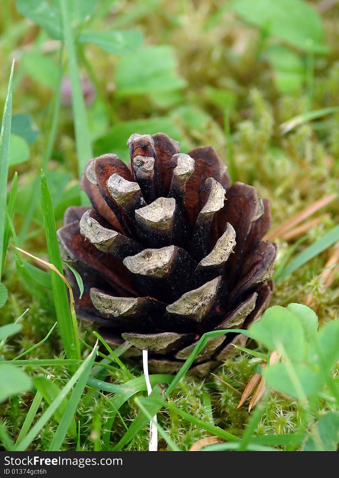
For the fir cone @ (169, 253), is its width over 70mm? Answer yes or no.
No
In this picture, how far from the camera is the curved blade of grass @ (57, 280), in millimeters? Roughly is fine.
It's roughly 135mm from the lens.
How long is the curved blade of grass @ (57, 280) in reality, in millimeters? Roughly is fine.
Roughly 38mm at its longest.
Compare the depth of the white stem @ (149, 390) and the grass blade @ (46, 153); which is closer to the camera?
That's the white stem.
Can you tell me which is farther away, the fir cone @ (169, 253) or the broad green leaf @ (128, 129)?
The broad green leaf sits farther back.
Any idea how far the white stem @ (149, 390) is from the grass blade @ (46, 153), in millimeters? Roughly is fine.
Approximately 69mm.
